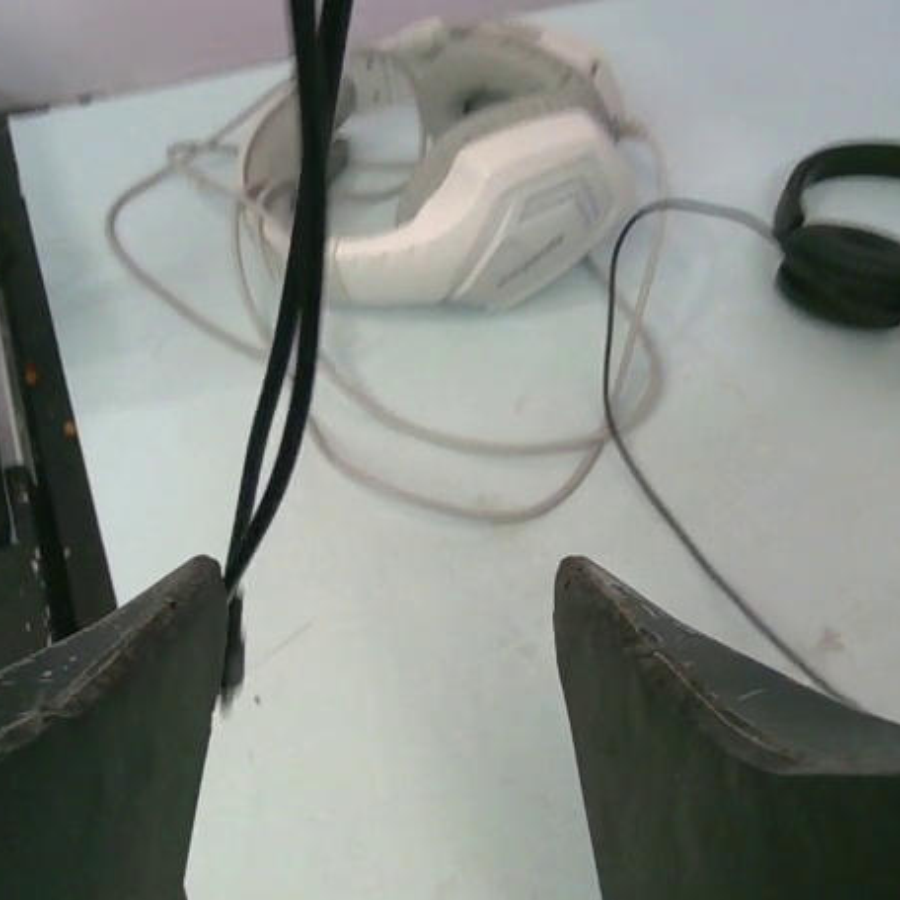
### If this photo were mirrored horizontally, would the small all-black on-ear headphones at pixel (851, 275) appear to the left or right of the large white padded over-ear headphones at pixel (520, 186)?
left

### Sweeping a sheet leftward across the whole view, which ends up covered first: the large white padded over-ear headphones at pixel (520, 186) or the small all-black on-ear headphones at pixel (851, 275)?
the small all-black on-ear headphones

